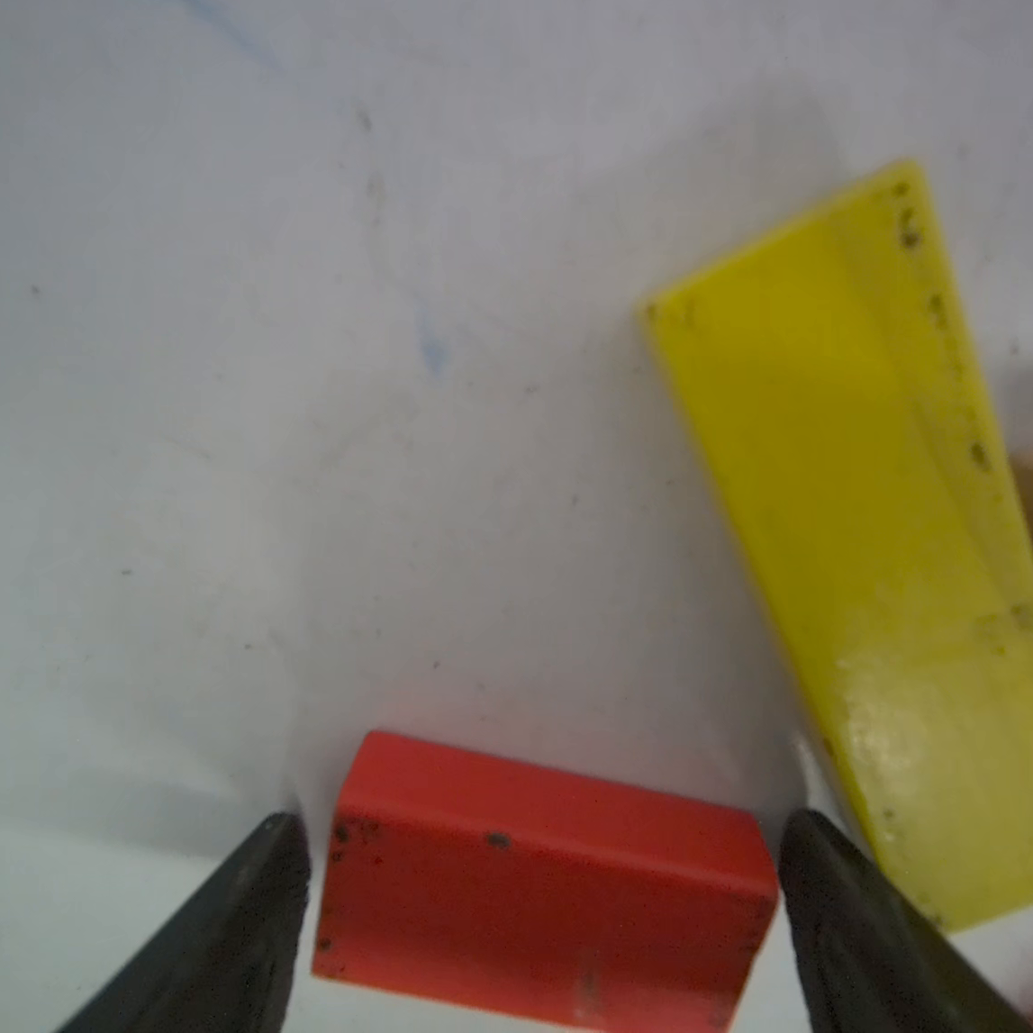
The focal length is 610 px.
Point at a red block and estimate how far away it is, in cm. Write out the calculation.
Position in the image: (532, 892)
Endpoints: (329, 850), (764, 937)
Size in pixels = √((764 - 329)² + (937 - 850)²) = 444 px
Real size ≈ 5.6 cm
Depth = focal length · real size / size in pixels = 610 · 5.6 / 444 = 7.7 cm
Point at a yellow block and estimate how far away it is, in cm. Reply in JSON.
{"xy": [815, 351], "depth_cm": 6.0}
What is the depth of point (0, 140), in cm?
6.7
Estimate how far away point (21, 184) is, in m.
0.068
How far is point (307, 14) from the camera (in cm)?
6.3
